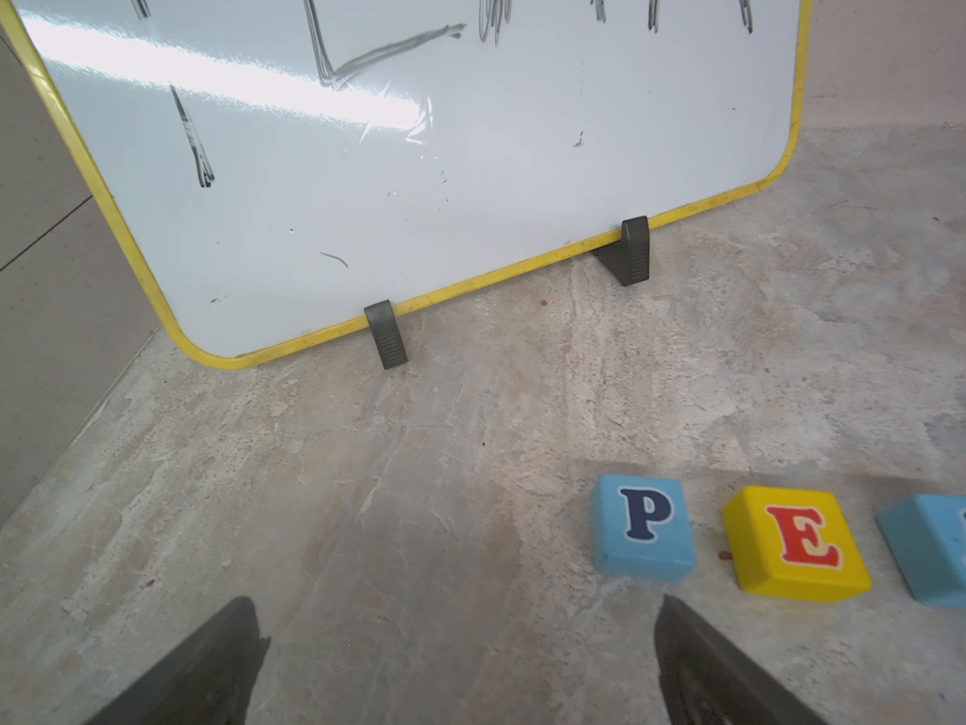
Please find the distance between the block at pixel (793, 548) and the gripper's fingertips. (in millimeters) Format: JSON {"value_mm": 111}
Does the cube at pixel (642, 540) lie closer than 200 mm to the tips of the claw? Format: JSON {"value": true}
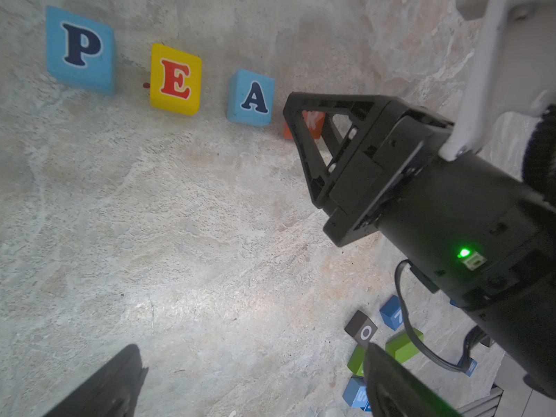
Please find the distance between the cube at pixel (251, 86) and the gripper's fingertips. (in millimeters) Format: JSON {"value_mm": 149}
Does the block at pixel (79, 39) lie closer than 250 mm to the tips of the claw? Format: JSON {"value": true}
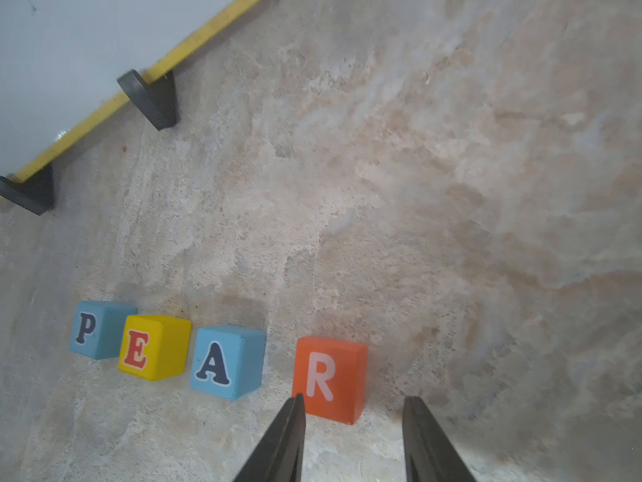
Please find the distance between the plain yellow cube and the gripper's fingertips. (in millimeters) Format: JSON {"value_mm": 125}
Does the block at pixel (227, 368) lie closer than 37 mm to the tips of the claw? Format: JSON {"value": false}
